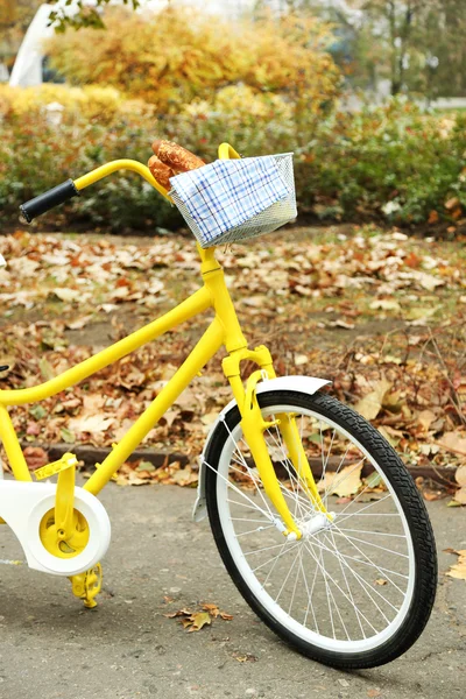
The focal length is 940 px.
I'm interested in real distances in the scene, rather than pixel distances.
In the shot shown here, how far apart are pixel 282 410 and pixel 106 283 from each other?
153 inches

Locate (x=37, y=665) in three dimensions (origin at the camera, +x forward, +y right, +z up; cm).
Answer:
(250, -52, -85)

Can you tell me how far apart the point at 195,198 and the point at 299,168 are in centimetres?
640

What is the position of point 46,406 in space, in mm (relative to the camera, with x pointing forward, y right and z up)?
(4246, -848, -256)

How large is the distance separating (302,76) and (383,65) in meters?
4.73

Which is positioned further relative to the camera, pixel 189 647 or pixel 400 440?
pixel 400 440

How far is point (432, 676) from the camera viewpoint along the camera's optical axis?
2.42 metres

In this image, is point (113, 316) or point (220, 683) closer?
point (220, 683)

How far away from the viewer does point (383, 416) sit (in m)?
3.87

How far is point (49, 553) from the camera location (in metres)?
2.61

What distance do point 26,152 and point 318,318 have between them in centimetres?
461

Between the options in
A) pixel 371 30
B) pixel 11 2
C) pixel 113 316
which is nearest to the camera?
pixel 113 316

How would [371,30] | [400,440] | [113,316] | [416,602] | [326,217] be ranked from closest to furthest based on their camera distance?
[416,602] → [400,440] → [113,316] → [326,217] → [371,30]

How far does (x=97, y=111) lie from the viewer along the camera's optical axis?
38.5ft

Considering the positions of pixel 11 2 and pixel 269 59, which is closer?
pixel 269 59

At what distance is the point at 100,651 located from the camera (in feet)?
8.43

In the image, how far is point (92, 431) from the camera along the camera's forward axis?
402 centimetres

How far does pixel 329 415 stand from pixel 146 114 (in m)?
8.29

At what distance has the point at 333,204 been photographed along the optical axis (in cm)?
838

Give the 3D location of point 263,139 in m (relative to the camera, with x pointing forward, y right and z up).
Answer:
(8.49, 0.28, 1.91)

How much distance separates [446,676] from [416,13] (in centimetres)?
1703

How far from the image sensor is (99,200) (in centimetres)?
840

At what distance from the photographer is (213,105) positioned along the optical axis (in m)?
10.9
